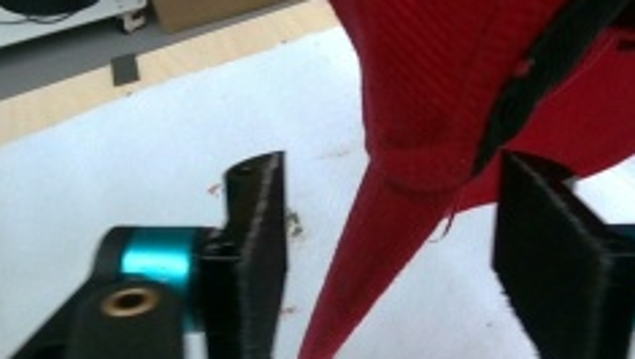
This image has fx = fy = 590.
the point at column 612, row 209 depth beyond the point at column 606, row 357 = 9 inches
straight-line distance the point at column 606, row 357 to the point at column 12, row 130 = 17 inches
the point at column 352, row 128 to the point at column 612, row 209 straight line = 6 inches
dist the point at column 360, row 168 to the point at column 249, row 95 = 4 inches
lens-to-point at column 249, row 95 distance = 16 inches
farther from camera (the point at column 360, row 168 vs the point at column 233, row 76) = the point at column 233, row 76
